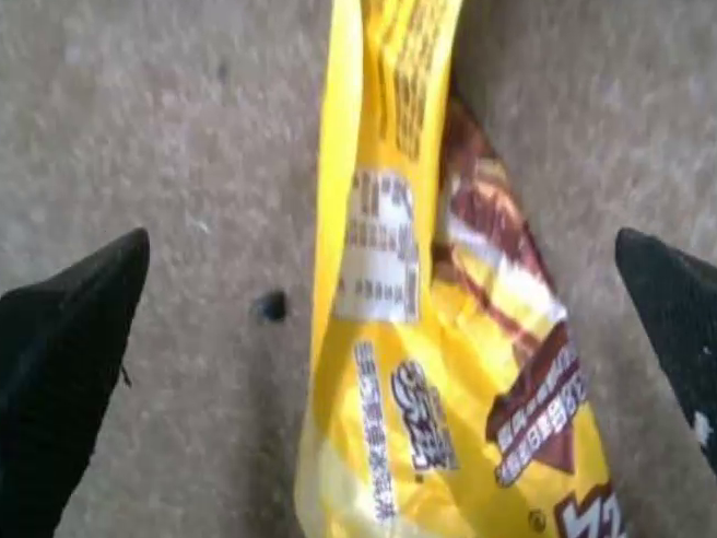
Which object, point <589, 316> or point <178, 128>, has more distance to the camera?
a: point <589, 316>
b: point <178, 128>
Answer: b
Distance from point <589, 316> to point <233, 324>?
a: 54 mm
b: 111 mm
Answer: b
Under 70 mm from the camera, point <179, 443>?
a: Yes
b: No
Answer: b
